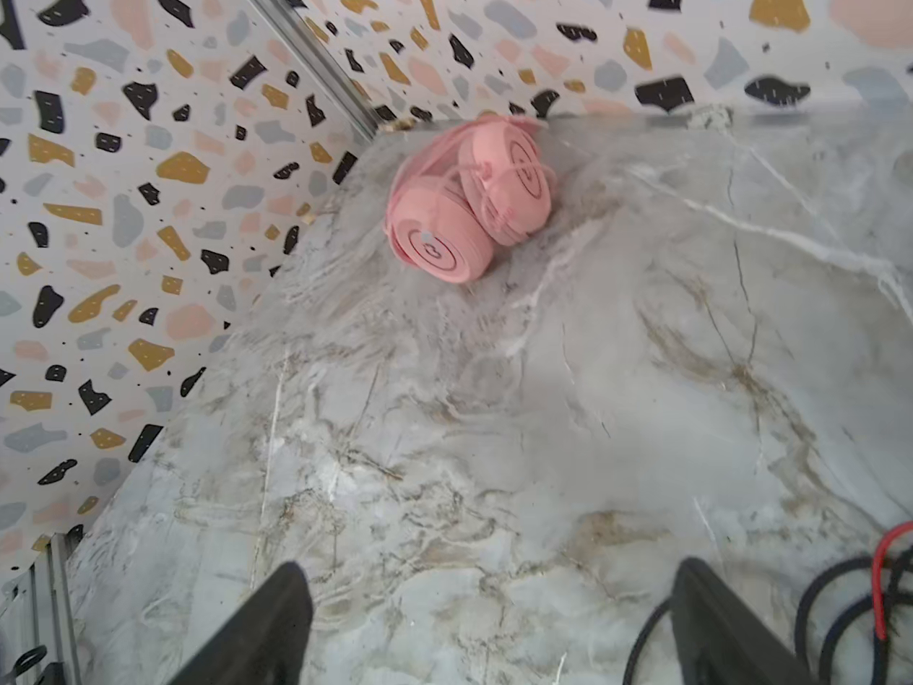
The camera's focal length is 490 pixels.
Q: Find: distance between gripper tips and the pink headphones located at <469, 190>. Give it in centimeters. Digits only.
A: 35.0
